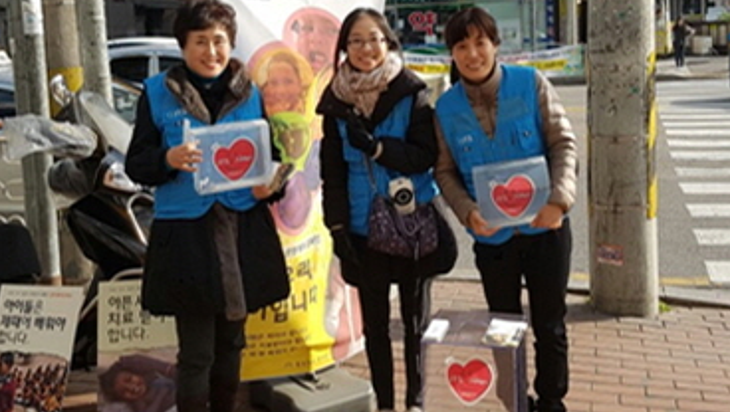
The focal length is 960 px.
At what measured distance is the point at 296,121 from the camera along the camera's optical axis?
4.40 meters

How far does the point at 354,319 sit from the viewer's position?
4898 millimetres

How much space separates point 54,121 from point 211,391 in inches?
53.0

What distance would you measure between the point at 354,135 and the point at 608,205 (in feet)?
8.21

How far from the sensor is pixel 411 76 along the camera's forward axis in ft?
13.0

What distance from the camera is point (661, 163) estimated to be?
11.5 metres

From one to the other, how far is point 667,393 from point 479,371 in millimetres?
1636

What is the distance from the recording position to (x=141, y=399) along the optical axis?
4.33 m

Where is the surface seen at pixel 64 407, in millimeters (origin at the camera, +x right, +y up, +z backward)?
(-1475, -988, -4723)

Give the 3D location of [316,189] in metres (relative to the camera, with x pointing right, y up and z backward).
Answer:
(-0.23, 0.08, -4.57)

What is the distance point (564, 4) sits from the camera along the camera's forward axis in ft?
110

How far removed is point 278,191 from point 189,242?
16.5 inches

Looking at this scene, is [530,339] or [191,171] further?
[530,339]

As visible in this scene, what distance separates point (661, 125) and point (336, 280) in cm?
1113

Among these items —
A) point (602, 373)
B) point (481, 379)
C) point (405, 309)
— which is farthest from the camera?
point (602, 373)

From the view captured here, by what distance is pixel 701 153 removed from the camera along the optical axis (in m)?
12.1

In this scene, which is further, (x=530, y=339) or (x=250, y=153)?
(x=530, y=339)

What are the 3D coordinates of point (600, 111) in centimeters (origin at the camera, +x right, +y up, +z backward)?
(141, 56, -577)

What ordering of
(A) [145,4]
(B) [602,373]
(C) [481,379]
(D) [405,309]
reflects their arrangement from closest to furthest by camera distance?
1. (C) [481,379]
2. (D) [405,309]
3. (B) [602,373]
4. (A) [145,4]

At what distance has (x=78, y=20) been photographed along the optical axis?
5652 mm

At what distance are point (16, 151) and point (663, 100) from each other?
1656cm

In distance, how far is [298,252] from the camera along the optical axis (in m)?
4.50

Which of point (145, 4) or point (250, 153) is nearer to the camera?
point (250, 153)
